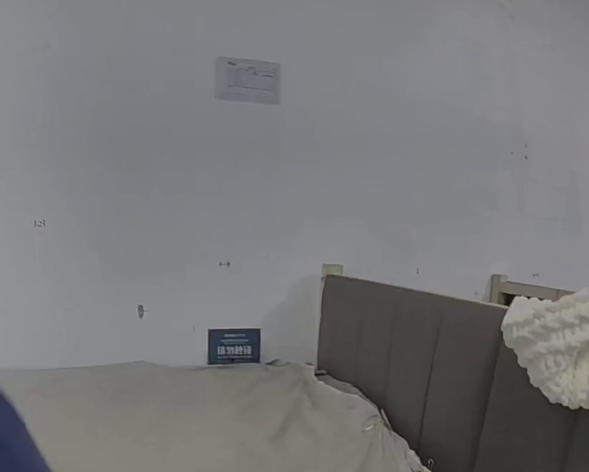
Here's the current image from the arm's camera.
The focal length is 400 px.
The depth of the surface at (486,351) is 1.8 feet.
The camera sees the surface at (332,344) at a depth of 3.8 feet.
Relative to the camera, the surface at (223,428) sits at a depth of 2.5 feet.
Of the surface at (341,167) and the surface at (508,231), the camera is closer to the surface at (341,167).
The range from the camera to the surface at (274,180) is 4.5 feet.
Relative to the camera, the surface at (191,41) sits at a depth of 4.2 feet.
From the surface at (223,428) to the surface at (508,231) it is 5.0 feet.
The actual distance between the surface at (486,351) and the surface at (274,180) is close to 3.1 feet.
